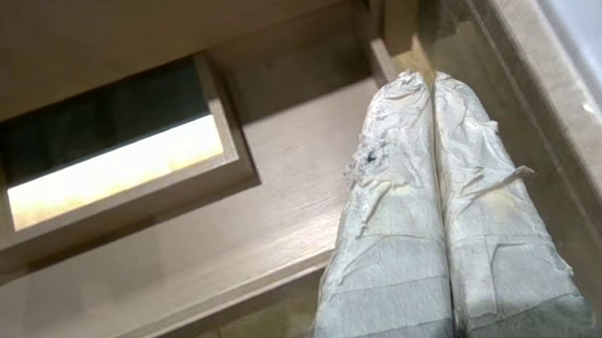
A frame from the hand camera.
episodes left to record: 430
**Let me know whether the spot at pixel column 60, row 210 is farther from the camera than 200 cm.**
no

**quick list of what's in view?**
taped gripper fingers, wooden furniture with a rectangular opening

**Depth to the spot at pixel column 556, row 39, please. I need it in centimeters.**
approximately 55.8 cm

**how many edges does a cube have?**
12 edges

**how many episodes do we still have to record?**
There are 430 episodes left to record.

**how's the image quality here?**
a bit soft and blurry

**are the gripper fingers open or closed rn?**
They're closed, pressed together side by side.

